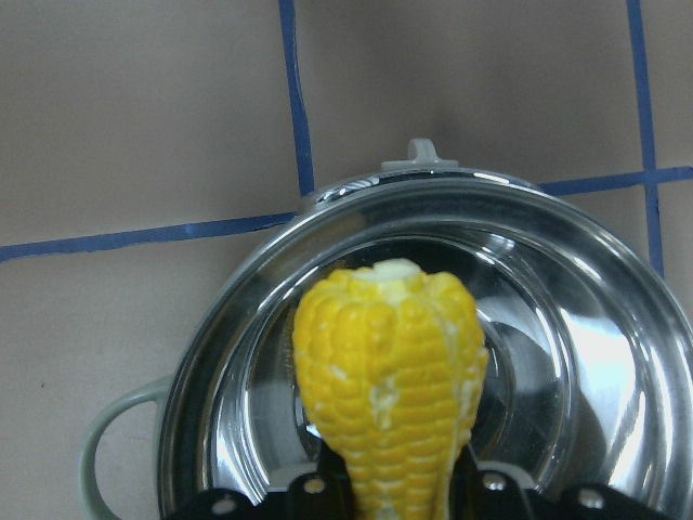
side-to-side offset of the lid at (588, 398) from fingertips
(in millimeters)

right 106 millimeters

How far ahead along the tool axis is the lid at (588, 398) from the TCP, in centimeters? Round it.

9 centimeters

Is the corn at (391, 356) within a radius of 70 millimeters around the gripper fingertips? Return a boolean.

true

